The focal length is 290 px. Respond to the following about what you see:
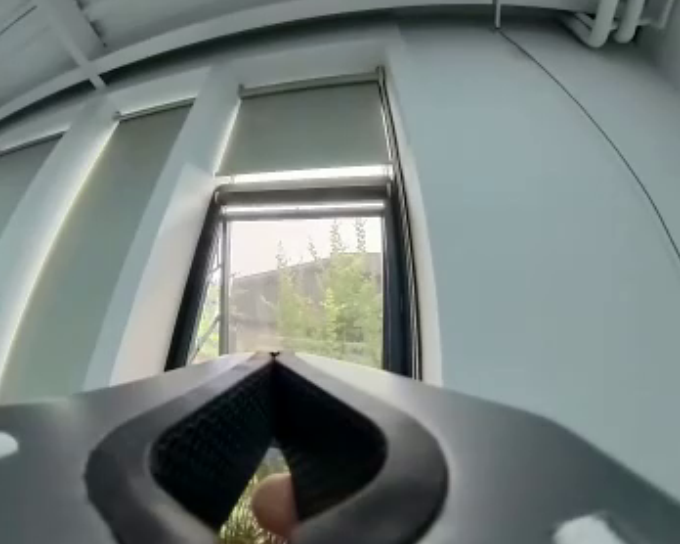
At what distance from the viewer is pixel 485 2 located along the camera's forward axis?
3.320 ft

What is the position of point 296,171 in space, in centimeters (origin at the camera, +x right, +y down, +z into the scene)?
(-16.4, -38.9, 109.6)

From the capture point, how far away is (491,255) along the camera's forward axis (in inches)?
27.08

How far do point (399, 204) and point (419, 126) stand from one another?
0.28 metres

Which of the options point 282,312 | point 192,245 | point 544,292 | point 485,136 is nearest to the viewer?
point 544,292

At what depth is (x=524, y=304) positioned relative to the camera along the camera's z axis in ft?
2.10

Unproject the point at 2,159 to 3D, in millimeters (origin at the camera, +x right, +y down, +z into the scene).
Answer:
(-2964, -852, 1452)

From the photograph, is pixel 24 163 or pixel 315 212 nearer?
pixel 315 212

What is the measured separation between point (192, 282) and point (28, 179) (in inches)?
68.81

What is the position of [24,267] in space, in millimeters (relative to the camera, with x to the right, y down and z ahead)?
(-1432, 60, 912)

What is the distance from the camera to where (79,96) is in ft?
4.22

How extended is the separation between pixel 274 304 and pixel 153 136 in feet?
3.65

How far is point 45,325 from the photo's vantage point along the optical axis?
2.904 feet

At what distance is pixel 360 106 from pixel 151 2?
1342 millimetres

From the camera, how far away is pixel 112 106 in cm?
130.0

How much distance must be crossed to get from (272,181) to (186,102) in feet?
2.75

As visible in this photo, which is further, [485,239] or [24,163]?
[24,163]

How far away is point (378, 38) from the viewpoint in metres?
1.11

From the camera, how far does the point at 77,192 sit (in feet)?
3.81

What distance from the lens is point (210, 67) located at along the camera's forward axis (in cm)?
115.2

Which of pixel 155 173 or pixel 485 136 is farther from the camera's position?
pixel 155 173

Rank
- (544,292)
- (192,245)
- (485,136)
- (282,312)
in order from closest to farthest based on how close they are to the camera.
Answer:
1. (544,292)
2. (485,136)
3. (192,245)
4. (282,312)

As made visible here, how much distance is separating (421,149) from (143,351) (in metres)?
0.99
